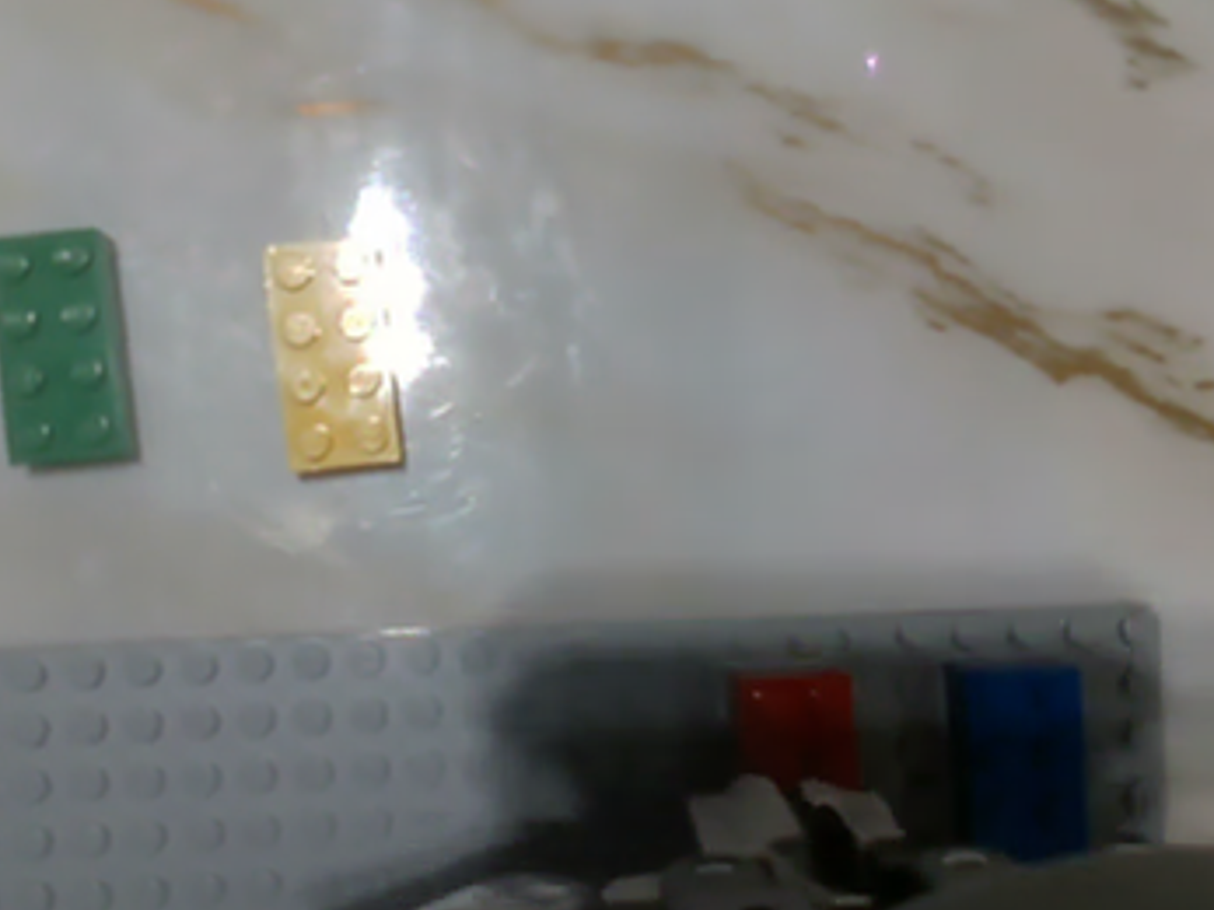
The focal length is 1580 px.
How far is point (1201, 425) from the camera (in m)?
0.234
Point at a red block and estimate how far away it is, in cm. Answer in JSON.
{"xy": [795, 726], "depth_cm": 22.2}
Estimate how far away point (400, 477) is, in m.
0.230
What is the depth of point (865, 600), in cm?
23.3
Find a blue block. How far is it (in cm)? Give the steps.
Location: (1016, 757)
Opposite edges: (956, 764), (1085, 759)
Apparent size = sqrt((1085 - 956)**2 + (764 - 759)**2) = 129 px
Real size ~ 1.7 cm
Depth = focal length * real size / apparent size = 1580 * 1.7 / 129 = 20.8 cm
